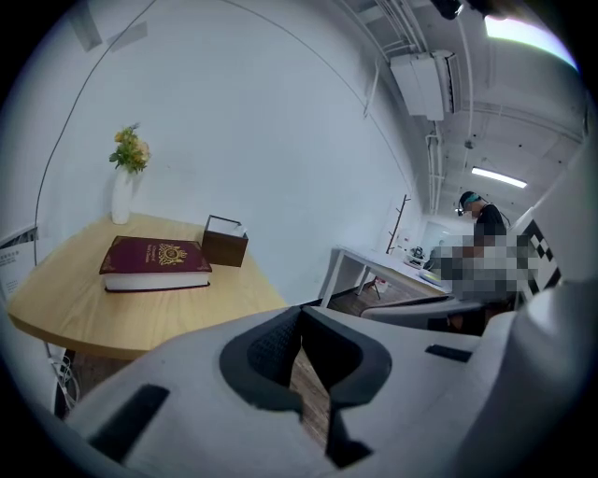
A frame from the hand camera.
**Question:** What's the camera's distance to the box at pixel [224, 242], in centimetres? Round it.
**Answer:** 37

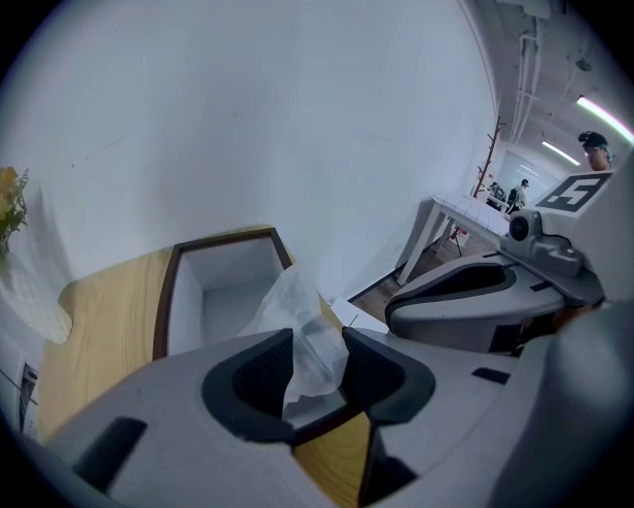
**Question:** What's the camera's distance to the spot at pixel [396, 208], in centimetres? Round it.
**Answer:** 68

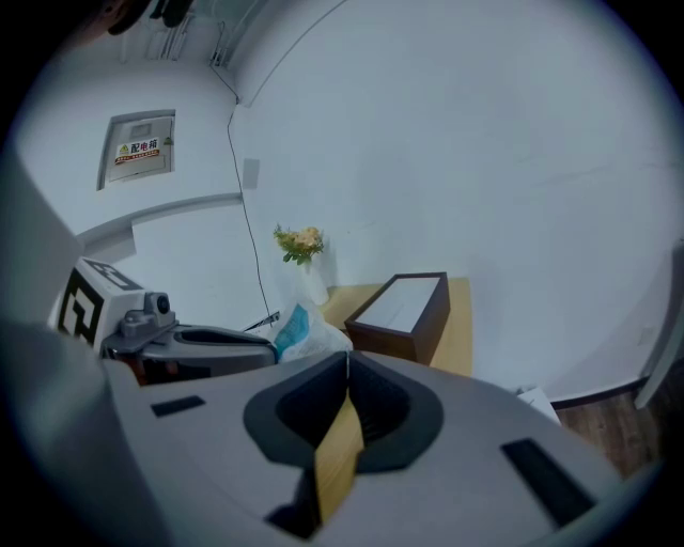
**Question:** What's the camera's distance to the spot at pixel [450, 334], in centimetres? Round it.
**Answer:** 27

